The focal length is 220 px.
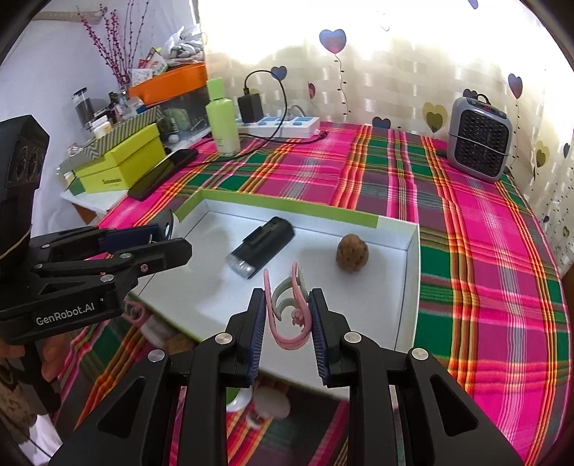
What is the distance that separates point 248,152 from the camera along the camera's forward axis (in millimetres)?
398

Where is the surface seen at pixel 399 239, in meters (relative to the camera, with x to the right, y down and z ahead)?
(0.103, 0.005, 0.187)

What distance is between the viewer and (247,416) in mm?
110

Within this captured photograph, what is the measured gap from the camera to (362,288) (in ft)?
0.565

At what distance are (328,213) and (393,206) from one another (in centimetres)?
9.7

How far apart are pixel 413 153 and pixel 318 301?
365 mm

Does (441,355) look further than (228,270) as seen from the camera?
No

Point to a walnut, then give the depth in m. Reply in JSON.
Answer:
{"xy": [352, 254], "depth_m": 0.174}

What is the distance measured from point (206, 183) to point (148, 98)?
426mm

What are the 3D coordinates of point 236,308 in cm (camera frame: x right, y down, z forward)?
(-4.2, 6.2, 17.4)

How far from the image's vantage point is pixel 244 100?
423 mm

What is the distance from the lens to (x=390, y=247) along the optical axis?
196 millimetres

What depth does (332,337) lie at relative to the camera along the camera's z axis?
7.4cm

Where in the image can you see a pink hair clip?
(287, 312)

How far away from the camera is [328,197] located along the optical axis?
0.265 m

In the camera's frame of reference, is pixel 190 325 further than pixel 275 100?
No

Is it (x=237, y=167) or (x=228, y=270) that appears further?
(x=237, y=167)

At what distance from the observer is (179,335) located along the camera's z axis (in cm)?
14.1

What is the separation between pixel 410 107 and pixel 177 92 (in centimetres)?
57.8
